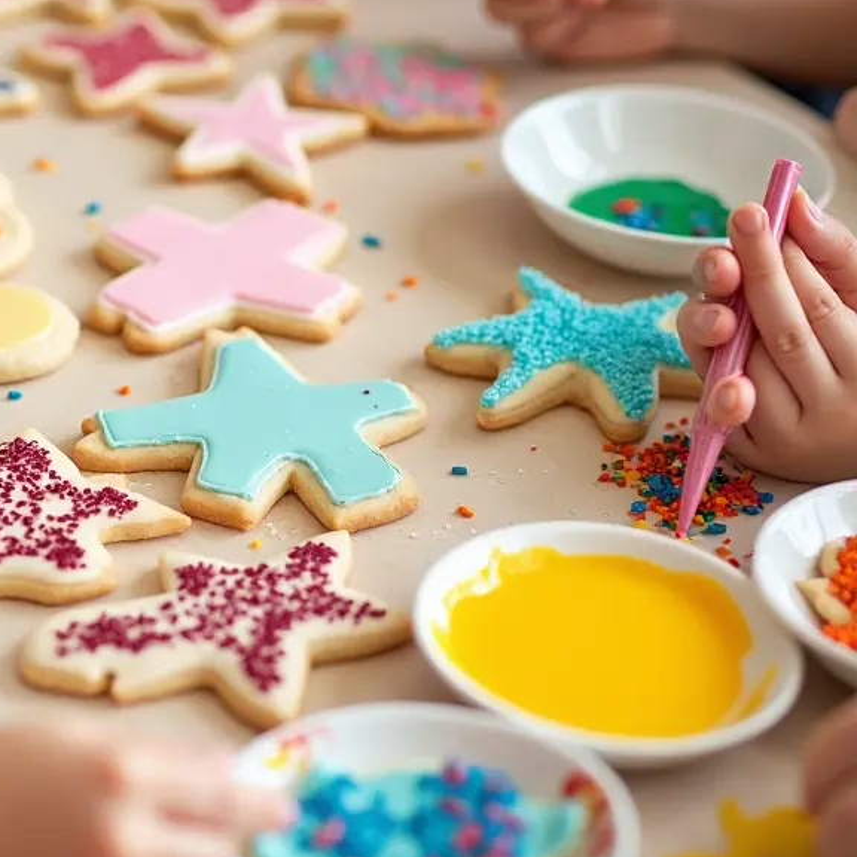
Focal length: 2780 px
What depth would a depth sensor at the camera report for the bowl of yellow icing @ 609,642? A rough figure will do.
Answer:
30 inches
The spot at 234,719 is it farther from camera than the spot at 243,142? True or false?
Answer:
false
Work out how far the teal star cookie @ 267,441 is from the camera's viewpoint. A rough figure will do.
Answer:
33 inches
